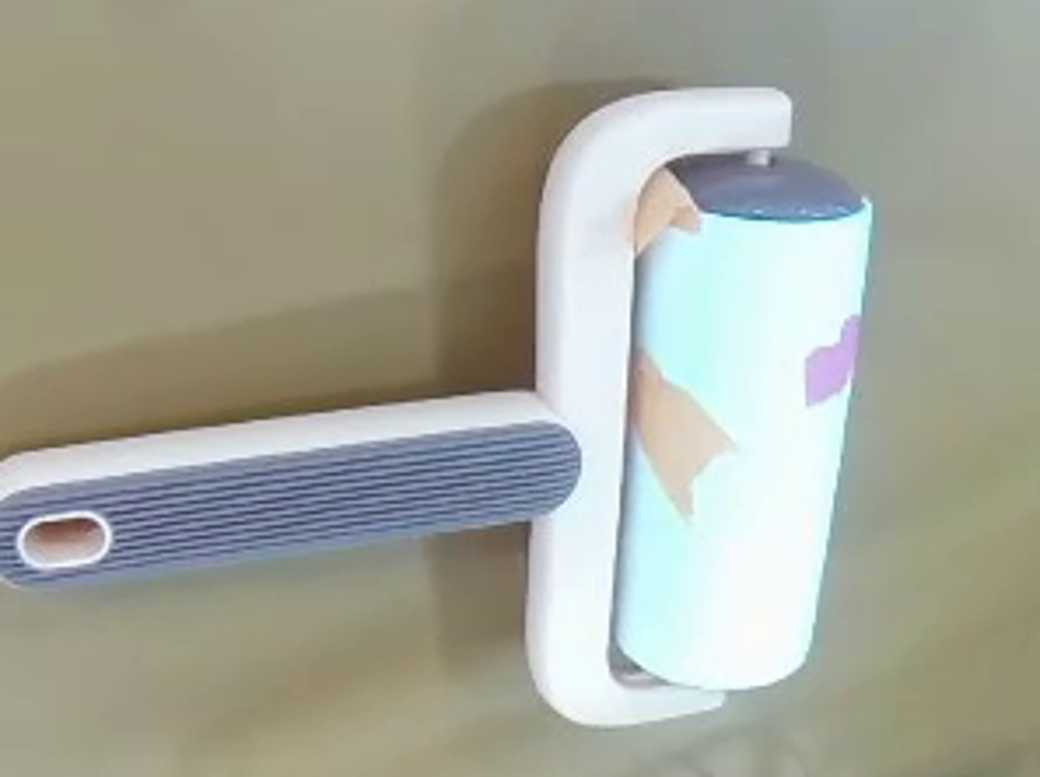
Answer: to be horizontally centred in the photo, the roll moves left.
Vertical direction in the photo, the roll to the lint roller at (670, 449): down.
